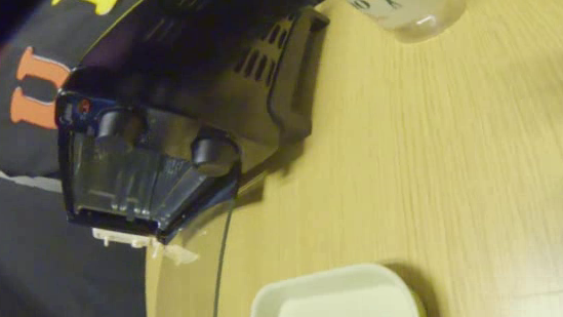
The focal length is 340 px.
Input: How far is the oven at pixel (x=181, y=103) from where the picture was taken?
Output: About 21.2 centimeters from the camera.
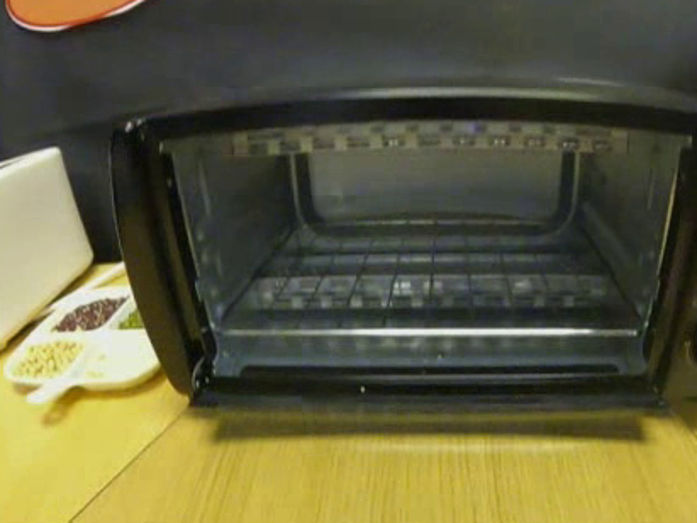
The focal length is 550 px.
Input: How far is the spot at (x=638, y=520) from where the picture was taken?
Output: About 19.1 centimeters from the camera.
